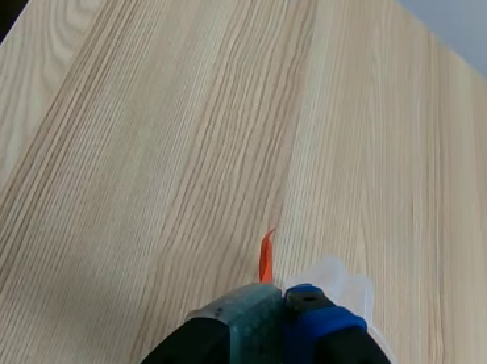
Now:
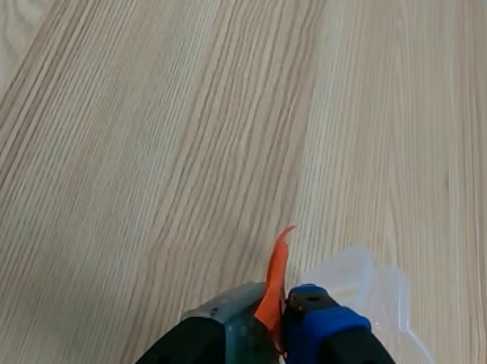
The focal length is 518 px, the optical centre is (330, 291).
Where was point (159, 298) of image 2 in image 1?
[166, 297]
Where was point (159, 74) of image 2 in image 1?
[168, 108]
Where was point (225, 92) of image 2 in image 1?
[222, 125]
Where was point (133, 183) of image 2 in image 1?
[145, 199]
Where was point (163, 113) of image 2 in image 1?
[171, 141]
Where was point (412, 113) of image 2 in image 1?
[382, 147]
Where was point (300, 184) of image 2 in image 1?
[284, 205]
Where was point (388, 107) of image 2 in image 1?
[362, 141]
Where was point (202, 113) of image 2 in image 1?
[202, 142]
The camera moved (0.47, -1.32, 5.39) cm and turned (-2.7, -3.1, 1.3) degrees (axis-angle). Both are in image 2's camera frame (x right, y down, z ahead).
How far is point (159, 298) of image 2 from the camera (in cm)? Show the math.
Same point in image 1: (166, 297)
Lens distortion: small
With the camera's turn undone = (166, 297) rotated by (2.7, 3.1, -1.3) degrees = (196, 276)
Disparity in x = 196 − 159 = 37 px
Pixels from centre = 196 − 330 = -134 px
Depth = (focal length × move right − pixels from centre × move ahead) / disparity = (518 × 0.47 − (-134) × 5.39) / 37 = (243.46 − (-722.26)) / 37 = 965.72 / 37 = 26.1 cm
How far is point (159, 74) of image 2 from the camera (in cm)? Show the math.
Same point in image 1: (168, 108)
Lens distortion: small
With the camera's turn undone = (168, 108) rotated by (2.7, 3.1, -1.3) degrees = (191, 87)
Disparity in x = 191 − 159 = 32 px
Pixels from centre = 191 − 330 = -139 px
Depth = (focal length × move right − pixels from centre × move ahead) / disparity = (518 × 0.47 − (-139) × 5.39) / 32 = (243.46 − (-749.21)) / 32 = 992.67 / 32 = 31.0 cm
